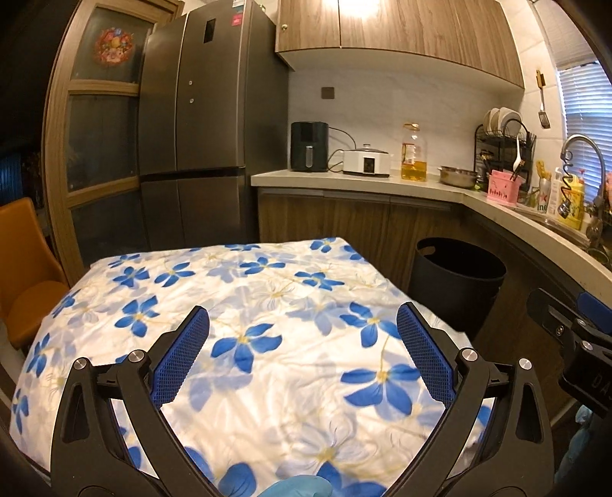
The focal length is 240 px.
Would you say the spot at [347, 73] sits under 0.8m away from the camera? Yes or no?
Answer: No
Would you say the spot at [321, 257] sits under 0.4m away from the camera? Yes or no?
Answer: No
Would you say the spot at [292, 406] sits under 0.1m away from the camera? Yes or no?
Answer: No
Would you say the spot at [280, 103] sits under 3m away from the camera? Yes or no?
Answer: Yes
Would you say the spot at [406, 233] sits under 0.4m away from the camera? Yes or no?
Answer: No
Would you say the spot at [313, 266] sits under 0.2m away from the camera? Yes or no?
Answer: No
